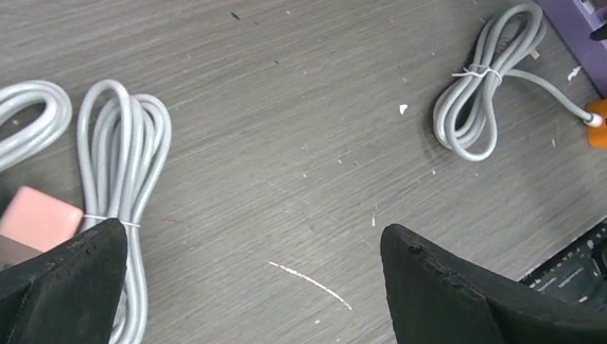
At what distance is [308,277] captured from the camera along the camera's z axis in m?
0.36

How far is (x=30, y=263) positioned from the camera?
97 millimetres

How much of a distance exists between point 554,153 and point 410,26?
7.98 inches

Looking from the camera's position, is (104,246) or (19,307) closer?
(19,307)

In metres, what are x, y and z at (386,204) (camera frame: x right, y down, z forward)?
(0.069, 0.027, 0.396)

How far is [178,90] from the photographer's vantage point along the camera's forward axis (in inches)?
13.07

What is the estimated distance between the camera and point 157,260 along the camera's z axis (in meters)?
0.31

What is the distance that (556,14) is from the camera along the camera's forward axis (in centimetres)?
50.9

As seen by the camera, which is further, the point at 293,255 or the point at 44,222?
the point at 293,255

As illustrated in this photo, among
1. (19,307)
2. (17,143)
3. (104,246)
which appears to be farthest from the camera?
(17,143)

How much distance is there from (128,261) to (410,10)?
333 millimetres

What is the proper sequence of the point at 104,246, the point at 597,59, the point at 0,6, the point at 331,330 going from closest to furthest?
1. the point at 104,246
2. the point at 0,6
3. the point at 331,330
4. the point at 597,59

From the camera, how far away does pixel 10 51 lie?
0.29 m

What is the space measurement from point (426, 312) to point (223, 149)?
251 mm

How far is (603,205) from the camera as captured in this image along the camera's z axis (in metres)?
0.51

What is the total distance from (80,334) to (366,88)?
1.101 ft

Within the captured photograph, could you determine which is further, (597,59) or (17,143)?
(597,59)

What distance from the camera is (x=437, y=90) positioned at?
437 mm

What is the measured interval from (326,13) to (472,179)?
0.664 feet

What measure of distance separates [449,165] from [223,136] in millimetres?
212

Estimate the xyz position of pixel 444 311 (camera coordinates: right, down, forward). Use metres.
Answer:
(0.030, 0.030, 0.101)

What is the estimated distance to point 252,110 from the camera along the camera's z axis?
1.164 ft

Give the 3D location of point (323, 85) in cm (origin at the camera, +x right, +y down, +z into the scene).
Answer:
(1.5, -7.2, 38.5)
